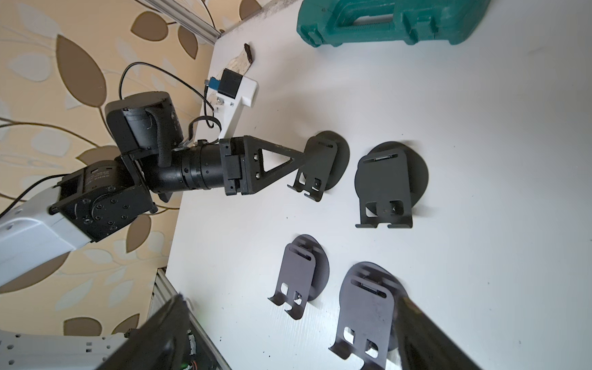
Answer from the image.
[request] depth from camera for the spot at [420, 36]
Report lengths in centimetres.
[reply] Approx. 26.2 centimetres
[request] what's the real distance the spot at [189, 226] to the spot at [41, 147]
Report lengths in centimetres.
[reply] Approx. 37.2 centimetres
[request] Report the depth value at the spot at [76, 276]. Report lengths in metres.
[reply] Approx. 0.589 metres
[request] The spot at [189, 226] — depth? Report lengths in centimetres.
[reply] Approx. 63.7 centimetres
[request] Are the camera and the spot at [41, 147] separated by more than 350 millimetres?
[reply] Yes
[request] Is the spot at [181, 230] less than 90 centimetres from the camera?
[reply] Yes
